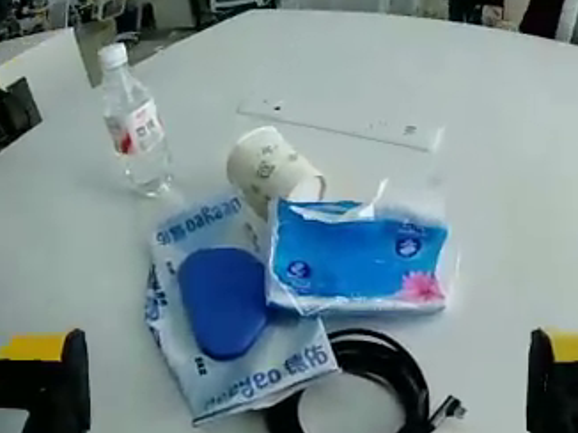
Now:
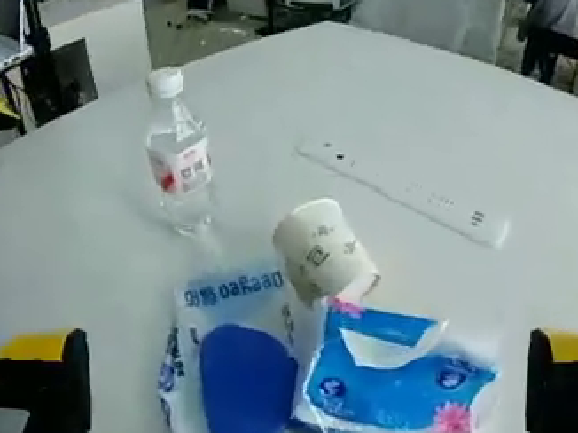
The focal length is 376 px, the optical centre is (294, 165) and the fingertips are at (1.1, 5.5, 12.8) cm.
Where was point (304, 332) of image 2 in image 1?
[265, 237]
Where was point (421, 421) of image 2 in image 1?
[390, 287]
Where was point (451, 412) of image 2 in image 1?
[417, 279]
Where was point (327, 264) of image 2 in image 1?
[274, 175]
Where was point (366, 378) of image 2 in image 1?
[326, 255]
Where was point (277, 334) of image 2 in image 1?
[244, 246]
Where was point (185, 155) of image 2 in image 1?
[137, 114]
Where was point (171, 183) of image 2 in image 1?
[129, 145]
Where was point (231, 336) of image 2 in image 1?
[203, 259]
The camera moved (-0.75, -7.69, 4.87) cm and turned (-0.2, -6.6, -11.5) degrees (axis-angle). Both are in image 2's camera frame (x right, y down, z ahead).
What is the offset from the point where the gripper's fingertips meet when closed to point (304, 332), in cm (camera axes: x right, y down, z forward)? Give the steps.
Same point in image 1: (265, 237)
Lens distortion: too large to triangulate
Depth ≈ 28.7 cm
Right of the camera ≈ 0.8 cm
Down from the camera ≈ 13.7 cm
From the fingertips = (right, down, depth) - fingertips = (0.8, 13.7, 28.7) - (1.1, 5.5, 12.8) = (-0.3, 8.2, 15.9) cm
If I closed now, would that point be between the fingertips? no
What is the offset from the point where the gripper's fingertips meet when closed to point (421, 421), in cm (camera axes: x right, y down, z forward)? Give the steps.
Same point in image 1: (390, 287)
Lens distortion: too large to triangulate
Depth ≈ 22.2 cm
Right of the camera ≈ 9.5 cm
Down from the camera ≈ 19.2 cm
From the fingertips = (right, down, depth) - fingertips = (9.5, 19.2, 22.2) - (1.1, 5.5, 12.8) = (8.4, 13.7, 9.4) cm
If I closed now, would that point be between the fingertips? no
